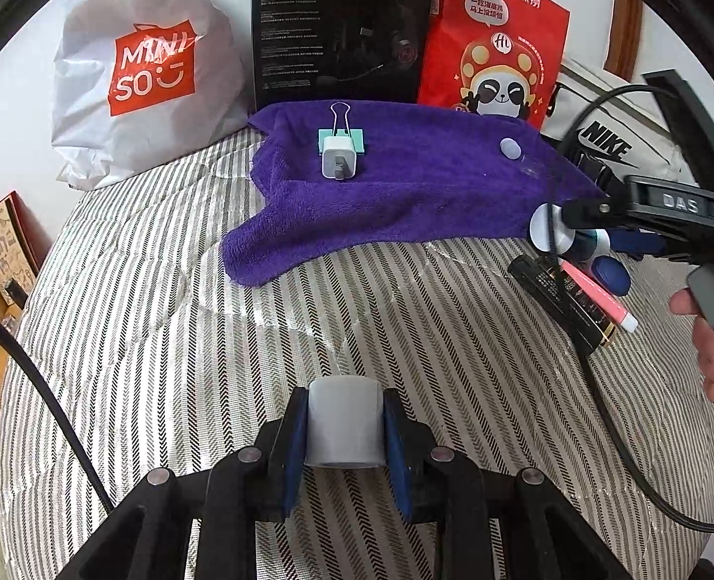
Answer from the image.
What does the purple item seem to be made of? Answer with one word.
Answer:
Fabric
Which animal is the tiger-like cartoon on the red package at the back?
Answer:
It's a panda, not a tiger.
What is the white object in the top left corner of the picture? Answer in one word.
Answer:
Bag
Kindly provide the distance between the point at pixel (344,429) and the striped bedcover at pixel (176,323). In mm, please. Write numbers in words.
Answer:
one hundred nine millimetres
